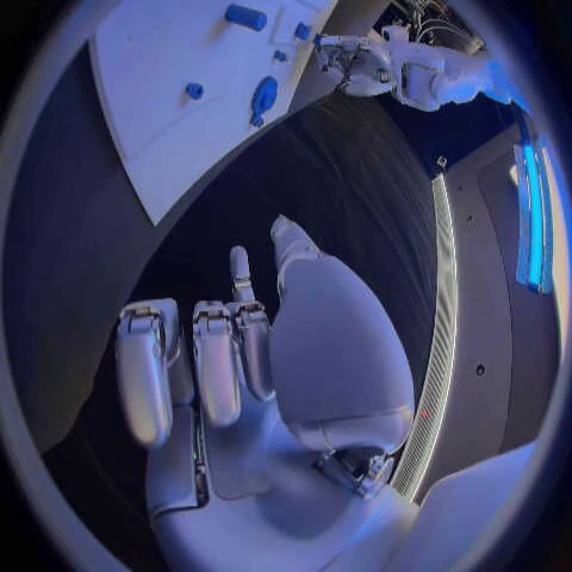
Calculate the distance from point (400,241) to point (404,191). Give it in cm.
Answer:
47.8cm
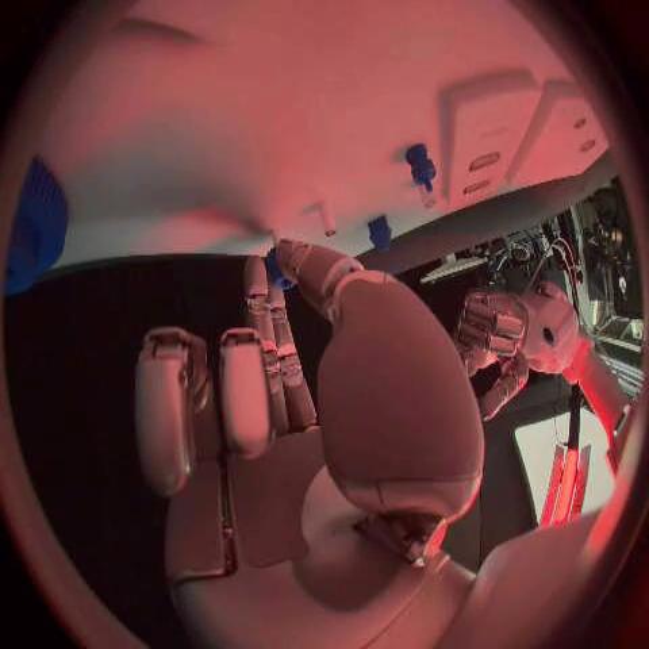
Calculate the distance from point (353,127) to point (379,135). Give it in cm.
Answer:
1.6cm
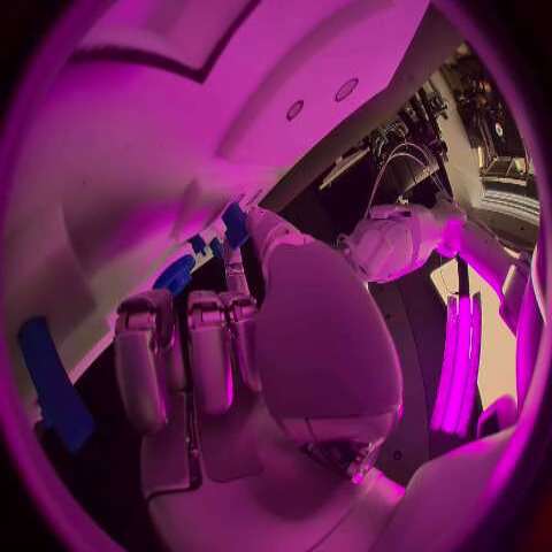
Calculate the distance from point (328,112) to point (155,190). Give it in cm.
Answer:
12.7cm
